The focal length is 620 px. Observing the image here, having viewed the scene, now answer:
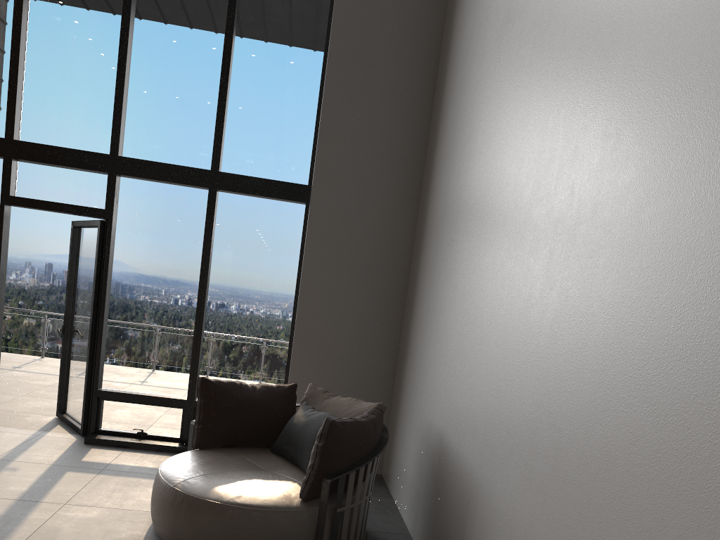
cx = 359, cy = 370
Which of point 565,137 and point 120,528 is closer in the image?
point 565,137

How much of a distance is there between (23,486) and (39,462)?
0.58 meters

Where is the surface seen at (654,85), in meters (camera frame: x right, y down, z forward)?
(0.89, -0.86, 1.85)

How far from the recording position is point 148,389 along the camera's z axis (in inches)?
223

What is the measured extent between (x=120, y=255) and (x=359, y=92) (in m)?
2.54

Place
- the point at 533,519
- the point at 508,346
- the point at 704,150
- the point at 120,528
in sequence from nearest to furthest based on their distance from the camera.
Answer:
the point at 704,150, the point at 533,519, the point at 508,346, the point at 120,528

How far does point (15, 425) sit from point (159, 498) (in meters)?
2.94

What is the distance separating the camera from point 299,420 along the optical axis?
4.18 m

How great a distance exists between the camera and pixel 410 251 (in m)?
5.49

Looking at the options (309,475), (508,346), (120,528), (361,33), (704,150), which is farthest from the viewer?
(361,33)

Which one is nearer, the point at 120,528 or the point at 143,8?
the point at 120,528

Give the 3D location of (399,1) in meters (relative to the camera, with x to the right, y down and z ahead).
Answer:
(0.33, -3.13, 5.22)

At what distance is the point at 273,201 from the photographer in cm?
558

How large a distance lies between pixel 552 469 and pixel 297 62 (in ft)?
15.2

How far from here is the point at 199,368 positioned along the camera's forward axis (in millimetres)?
5651

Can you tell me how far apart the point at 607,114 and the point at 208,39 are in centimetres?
437

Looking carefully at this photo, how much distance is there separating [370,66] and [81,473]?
4069mm

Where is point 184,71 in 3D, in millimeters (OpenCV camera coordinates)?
(-1530, -2606, 5368)

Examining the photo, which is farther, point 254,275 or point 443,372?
point 254,275

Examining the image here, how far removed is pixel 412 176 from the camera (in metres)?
5.41

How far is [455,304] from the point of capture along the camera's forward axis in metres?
3.83

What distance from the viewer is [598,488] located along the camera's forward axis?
74.5 inches

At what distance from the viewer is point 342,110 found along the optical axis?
529cm
